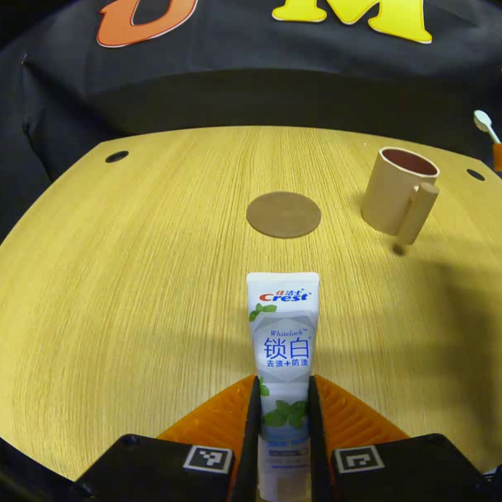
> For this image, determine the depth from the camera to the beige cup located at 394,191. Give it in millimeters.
264
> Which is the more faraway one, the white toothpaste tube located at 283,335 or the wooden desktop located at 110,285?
wooden desktop
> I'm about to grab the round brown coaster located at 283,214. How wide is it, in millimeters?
92
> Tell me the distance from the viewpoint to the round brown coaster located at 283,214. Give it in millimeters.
314
